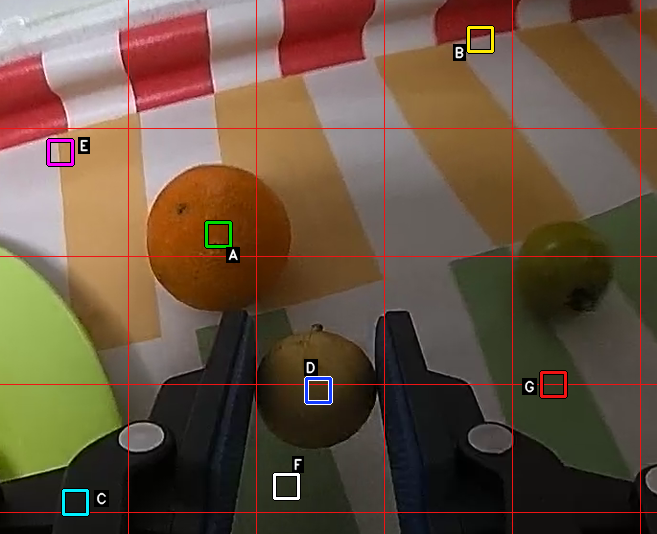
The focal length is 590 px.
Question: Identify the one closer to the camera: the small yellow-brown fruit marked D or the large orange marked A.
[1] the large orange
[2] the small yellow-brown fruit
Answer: [2] the small yellow-brown fruit

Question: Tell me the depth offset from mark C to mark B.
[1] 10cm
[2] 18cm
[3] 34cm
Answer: [2] 18cm

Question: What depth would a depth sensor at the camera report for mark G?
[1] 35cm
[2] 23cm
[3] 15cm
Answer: [3] 15cm

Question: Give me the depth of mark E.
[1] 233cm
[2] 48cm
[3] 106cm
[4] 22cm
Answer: [4] 22cm

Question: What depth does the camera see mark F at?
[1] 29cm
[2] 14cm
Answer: [2] 14cm

